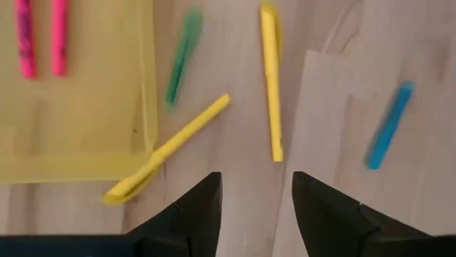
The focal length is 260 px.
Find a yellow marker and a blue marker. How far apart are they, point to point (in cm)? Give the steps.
Yellow marker: at (131, 185), depth ≈ 21.9 cm
Blue marker: at (387, 131), depth ≈ 24.0 cm
Offset across the image ≈ 23.5 cm
Depth offset = 24.0 − 21.9 = 2.1 cm
Total distance = √(offset across the image² + depth offset²) = √(23.5² + 2.1²) = 23.6 cm
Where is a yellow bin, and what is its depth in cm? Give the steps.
Position in the image: (68, 127)
Opposite edges: (67, 21), (67, 179)
Size in the image = 179 − 21 = 158 px
Physical size ≈ 13.1 cm
Depth = focal length × physical size ÷ size in the image = 260 × 13.1 ÷ 158 = 21.6 cm
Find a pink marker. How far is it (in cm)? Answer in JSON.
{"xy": [23, 10], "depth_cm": 19.8}
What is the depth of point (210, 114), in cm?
22.0
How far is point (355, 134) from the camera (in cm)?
24.1
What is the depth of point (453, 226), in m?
0.260
